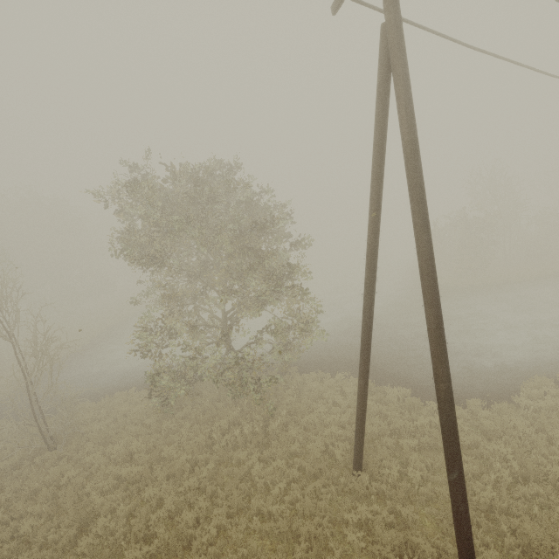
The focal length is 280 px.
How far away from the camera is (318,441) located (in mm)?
9766

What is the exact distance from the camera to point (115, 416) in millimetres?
14148

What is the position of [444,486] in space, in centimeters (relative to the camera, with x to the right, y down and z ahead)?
(451, 569, 766)

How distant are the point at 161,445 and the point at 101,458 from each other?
223cm

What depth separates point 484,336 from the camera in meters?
16.2

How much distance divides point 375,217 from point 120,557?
11066mm

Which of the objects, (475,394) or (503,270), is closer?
(475,394)

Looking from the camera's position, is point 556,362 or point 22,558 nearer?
point 22,558

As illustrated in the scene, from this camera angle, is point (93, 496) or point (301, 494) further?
point (93, 496)

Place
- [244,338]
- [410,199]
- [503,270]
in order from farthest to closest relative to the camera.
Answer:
[503,270]
[244,338]
[410,199]

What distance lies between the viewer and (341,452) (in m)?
9.45

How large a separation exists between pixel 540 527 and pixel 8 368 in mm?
34511

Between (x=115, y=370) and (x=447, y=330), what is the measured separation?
23.0 metres

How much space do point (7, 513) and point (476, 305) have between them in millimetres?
27171

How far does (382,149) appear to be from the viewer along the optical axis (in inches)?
190

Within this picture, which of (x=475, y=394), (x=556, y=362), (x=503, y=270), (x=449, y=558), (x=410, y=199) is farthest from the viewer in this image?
(x=503, y=270)

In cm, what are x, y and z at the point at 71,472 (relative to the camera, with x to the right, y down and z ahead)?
(-777, 721, 1042)

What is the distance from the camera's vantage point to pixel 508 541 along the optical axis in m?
6.30

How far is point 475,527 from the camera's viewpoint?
6.83m

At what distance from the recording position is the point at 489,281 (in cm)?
2483

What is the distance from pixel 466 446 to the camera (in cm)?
909
